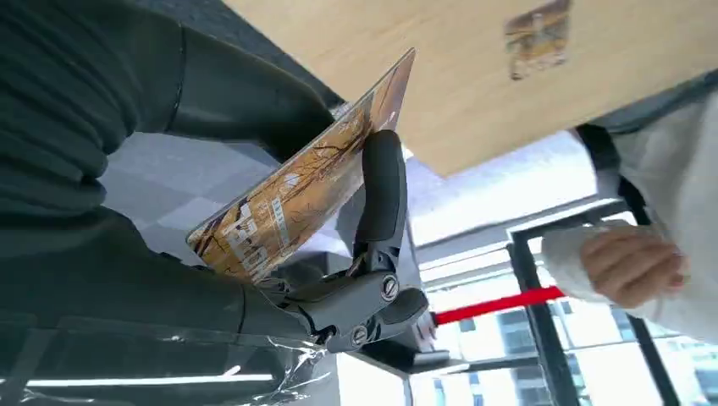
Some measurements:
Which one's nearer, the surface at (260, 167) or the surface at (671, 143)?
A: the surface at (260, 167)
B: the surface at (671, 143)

B: the surface at (671, 143)

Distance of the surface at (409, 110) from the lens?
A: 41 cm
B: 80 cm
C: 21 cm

A: 41 cm

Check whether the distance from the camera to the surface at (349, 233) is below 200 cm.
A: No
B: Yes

B: Yes

